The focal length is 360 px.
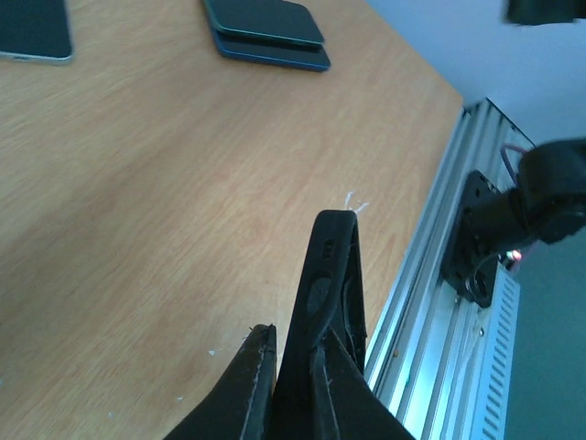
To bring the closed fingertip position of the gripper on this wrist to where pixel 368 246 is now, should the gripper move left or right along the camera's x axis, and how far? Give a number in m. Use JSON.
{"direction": "right", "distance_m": 0.078}

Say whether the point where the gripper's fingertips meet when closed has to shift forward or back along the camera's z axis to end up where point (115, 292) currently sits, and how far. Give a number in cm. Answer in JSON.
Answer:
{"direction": "forward", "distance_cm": 14.2}

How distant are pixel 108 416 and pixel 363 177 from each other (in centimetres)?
31.2

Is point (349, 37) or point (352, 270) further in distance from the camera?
point (349, 37)

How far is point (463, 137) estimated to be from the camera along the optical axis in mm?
549

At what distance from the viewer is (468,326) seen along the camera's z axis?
1.230ft

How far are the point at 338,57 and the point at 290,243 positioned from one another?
11.29 inches

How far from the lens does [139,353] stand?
0.230 m

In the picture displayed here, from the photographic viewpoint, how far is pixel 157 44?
338 mm

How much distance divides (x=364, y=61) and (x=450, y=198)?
0.221 meters

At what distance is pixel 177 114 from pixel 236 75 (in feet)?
0.292

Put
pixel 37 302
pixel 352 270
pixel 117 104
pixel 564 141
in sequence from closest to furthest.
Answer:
1. pixel 352 270
2. pixel 37 302
3. pixel 117 104
4. pixel 564 141

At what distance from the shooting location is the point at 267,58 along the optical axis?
390 mm

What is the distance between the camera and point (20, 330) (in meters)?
0.206

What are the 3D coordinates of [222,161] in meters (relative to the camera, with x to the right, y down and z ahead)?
(-0.060, -0.049, 0.320)

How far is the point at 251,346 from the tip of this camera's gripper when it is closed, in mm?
20

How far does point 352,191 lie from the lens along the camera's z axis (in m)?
0.382

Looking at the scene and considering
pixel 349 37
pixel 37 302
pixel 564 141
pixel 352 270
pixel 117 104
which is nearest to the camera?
pixel 352 270

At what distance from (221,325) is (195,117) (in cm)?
18.4

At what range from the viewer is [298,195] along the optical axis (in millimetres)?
345

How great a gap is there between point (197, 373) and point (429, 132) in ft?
1.418

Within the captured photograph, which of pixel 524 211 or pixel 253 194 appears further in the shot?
pixel 524 211

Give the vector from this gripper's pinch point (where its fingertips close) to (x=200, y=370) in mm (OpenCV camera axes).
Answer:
(-62, 71, 147)

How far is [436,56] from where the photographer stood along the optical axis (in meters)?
0.616

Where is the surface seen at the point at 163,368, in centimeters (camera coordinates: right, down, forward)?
(-8.3, 9.9, 23.3)

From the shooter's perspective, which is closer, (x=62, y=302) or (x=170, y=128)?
(x=62, y=302)

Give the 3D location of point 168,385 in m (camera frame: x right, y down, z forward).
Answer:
(-0.079, 0.109, 0.230)
